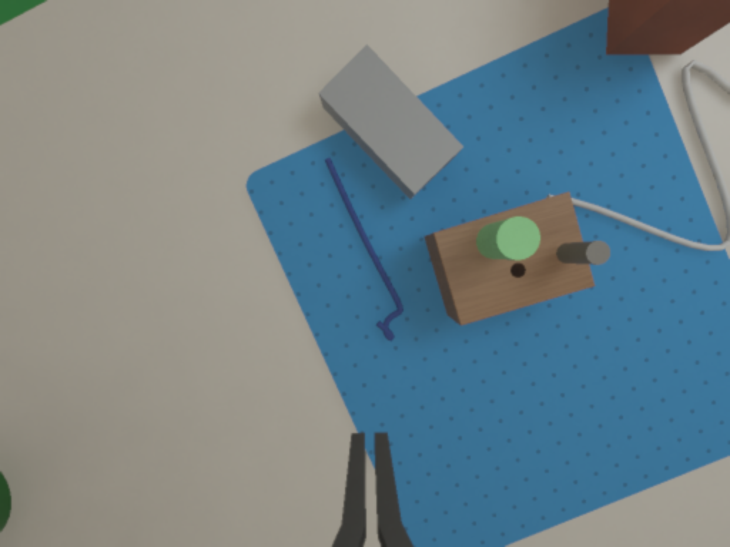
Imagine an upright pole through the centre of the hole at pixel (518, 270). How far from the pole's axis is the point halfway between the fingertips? 11 centimetres
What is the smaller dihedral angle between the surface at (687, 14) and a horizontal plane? 90 deg
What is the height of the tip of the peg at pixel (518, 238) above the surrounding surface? 4 centimetres
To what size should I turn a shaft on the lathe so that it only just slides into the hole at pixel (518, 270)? 1 centimetre
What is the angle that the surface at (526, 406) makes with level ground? 0 deg
